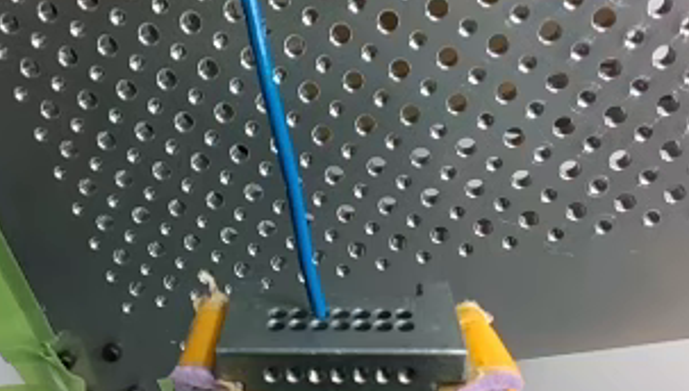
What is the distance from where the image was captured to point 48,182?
32.4cm

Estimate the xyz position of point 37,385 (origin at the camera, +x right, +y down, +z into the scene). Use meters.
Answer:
(-0.174, 0.108, 0.383)

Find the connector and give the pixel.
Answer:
(342, 351)

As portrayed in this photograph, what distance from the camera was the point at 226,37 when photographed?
0.285m

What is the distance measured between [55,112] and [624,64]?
0.792 feet

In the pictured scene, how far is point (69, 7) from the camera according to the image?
286 mm

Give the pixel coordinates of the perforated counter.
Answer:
(585, 101)

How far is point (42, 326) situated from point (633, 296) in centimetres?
29.8

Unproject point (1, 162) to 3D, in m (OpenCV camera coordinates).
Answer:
(-0.162, -0.015, 0.322)

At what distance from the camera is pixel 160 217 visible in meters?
0.324

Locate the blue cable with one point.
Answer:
(287, 144)

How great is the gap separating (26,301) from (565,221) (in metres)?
0.273

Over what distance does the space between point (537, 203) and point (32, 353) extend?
279 millimetres

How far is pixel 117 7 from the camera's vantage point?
0.283 metres

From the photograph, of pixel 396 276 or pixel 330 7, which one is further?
pixel 396 276

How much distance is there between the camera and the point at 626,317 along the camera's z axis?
0.312 meters

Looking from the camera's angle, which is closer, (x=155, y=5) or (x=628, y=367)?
(x=155, y=5)

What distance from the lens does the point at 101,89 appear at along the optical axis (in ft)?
0.983

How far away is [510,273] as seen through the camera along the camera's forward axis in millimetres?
311
